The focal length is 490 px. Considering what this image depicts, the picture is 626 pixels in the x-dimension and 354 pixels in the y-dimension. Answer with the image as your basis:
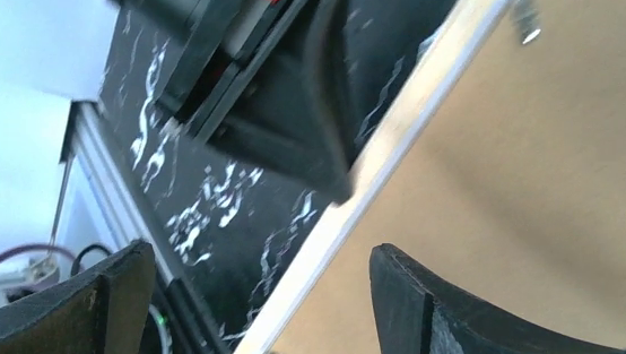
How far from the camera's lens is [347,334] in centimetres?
27.1

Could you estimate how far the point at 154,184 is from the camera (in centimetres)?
45.4

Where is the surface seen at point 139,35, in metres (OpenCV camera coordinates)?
(-0.167, -0.136, 0.466)

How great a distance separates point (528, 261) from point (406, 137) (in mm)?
78

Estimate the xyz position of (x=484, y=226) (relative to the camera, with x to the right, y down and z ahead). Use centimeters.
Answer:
(7.5, 2.2, 22.0)

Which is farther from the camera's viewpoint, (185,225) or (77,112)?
(77,112)

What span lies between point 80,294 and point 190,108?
0.127m

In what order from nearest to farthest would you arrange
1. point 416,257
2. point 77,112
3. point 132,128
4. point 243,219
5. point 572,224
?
point 572,224 → point 416,257 → point 243,219 → point 132,128 → point 77,112

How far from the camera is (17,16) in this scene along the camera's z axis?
0.485 meters

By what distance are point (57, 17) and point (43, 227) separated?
12.80 inches

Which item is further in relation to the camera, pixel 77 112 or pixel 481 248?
pixel 77 112

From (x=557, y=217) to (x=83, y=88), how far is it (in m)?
0.546

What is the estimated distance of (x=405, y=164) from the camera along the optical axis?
24.2cm

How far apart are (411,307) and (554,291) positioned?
125 millimetres

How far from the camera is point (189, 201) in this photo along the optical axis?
406 mm

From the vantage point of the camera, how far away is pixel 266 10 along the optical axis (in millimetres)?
174

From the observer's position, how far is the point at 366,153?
25.5 cm

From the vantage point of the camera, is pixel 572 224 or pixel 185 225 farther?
pixel 185 225

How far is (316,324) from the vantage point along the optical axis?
288 mm

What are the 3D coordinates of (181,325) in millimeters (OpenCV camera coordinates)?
(-117, 131, 421)

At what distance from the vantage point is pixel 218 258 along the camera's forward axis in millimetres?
376

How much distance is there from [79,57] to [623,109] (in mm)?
539

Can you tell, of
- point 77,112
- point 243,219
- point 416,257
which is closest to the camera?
point 416,257
